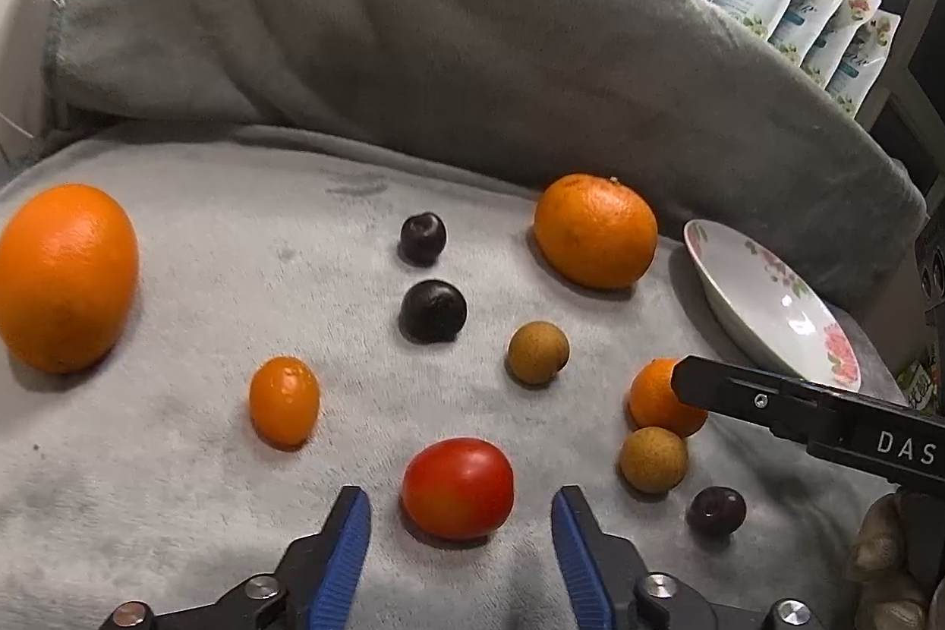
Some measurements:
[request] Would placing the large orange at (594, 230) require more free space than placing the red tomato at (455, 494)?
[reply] yes
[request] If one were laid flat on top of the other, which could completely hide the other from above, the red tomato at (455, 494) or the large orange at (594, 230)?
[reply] the large orange
